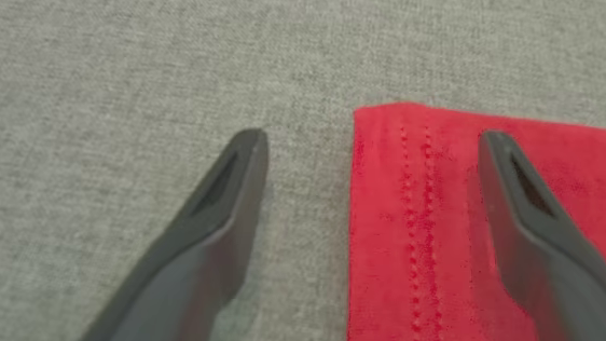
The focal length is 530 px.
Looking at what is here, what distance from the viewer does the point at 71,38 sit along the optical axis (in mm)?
138

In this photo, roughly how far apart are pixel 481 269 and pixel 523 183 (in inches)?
0.89

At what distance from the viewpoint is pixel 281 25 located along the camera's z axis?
14.3 cm

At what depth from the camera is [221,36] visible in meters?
0.14

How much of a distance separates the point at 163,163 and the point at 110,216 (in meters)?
0.01

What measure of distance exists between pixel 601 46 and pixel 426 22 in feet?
0.17

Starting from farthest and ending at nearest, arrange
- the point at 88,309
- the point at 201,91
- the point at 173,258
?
1. the point at 201,91
2. the point at 88,309
3. the point at 173,258

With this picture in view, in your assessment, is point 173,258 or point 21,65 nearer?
point 173,258

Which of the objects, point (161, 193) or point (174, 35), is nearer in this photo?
point (161, 193)

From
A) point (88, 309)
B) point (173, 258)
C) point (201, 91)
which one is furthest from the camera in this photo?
point (201, 91)

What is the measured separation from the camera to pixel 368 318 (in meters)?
0.10

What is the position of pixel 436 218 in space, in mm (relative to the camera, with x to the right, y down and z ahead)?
(28, 10, 108)

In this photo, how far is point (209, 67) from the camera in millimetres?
134

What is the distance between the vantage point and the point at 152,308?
0.07 metres

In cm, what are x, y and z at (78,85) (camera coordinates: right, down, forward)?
(-5.3, -2.1, 13.0)

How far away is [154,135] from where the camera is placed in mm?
123

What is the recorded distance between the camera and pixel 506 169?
0.09 metres

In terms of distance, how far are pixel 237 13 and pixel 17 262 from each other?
0.263ft

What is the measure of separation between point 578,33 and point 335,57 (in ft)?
0.25

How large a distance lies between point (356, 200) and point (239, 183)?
0.03m

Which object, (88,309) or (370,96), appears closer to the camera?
(88,309)

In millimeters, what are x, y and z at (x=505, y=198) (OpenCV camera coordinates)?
(33, 4, 84)

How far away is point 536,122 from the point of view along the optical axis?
0.391 feet
